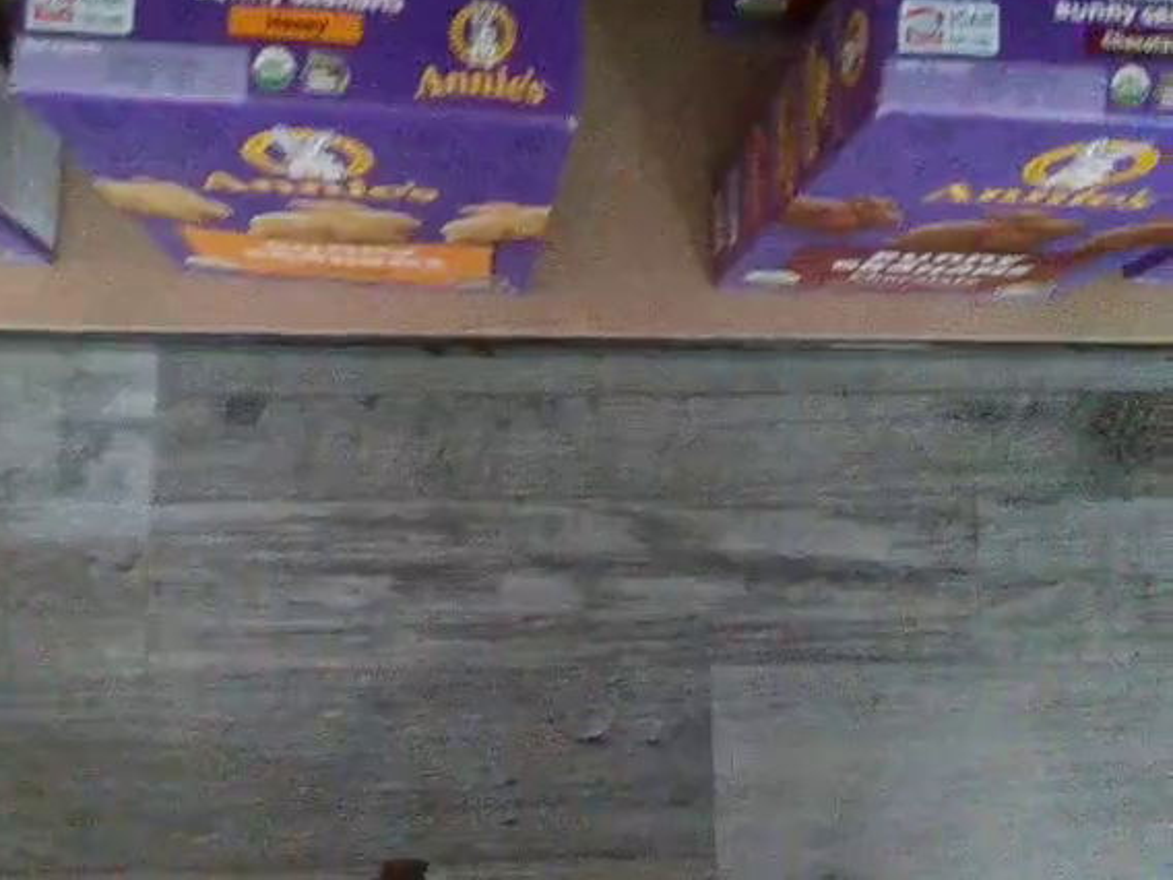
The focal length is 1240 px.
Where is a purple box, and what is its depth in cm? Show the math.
Pixel: (312, 104)
Edge pixels: (14, 87), (575, 113)
Size in pixels = √((575 - 14)² + (113 - 87)²) = 562 px
Actual size ≈ 13.4 cm
Depth = focal length × actual size / size in pixels = 1240 × 13.4 / 562 = 29.6 cm
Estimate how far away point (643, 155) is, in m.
0.514
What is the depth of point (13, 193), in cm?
44.1
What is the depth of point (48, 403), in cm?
55.5
